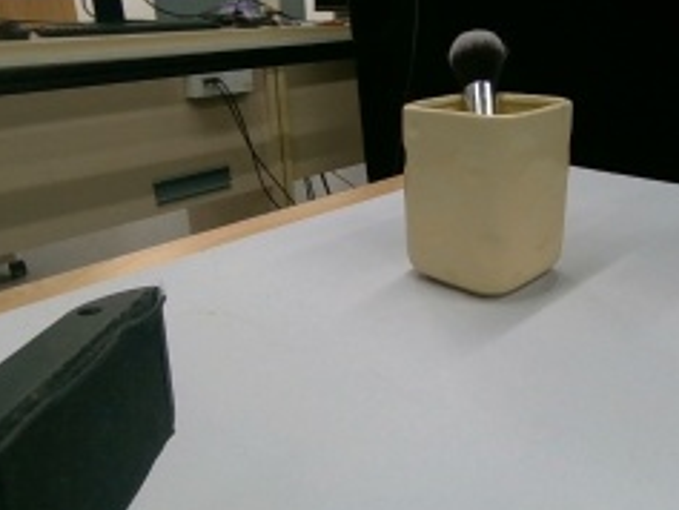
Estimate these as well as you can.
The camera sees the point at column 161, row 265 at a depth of 0.46 metres.
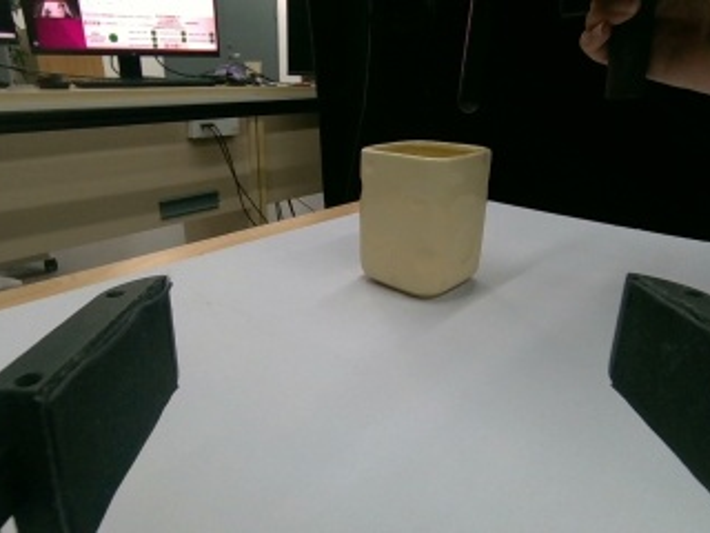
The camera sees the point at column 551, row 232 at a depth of 0.55 metres.
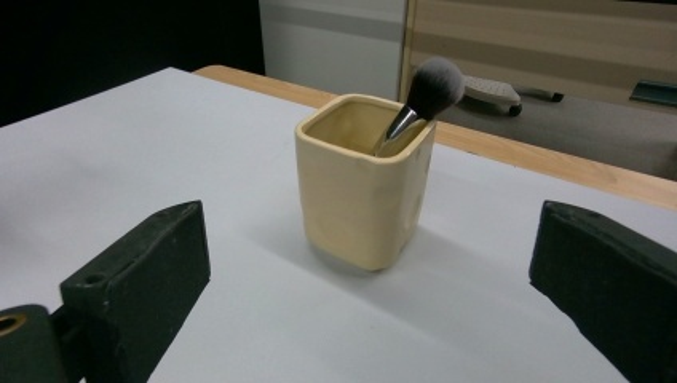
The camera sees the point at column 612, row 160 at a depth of 1.44 metres.
